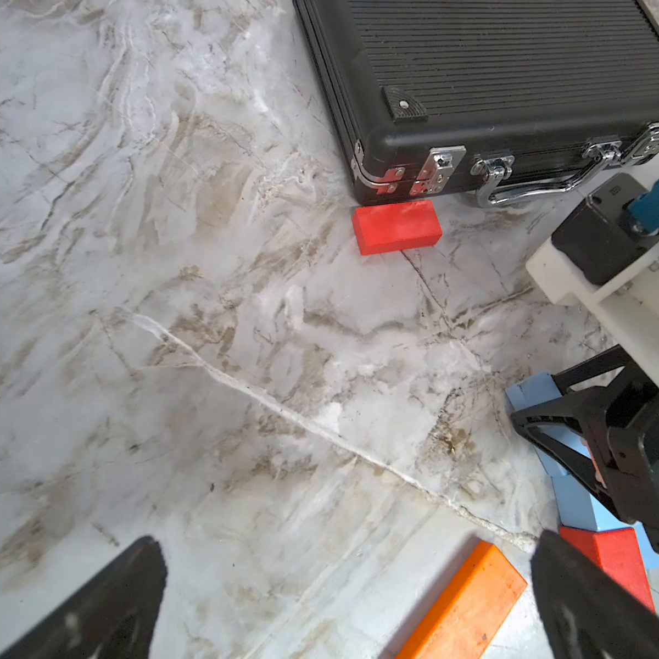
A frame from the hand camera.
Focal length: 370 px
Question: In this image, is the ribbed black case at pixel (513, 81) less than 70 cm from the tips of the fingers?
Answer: Yes

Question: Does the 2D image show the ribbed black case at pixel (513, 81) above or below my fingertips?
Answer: Above

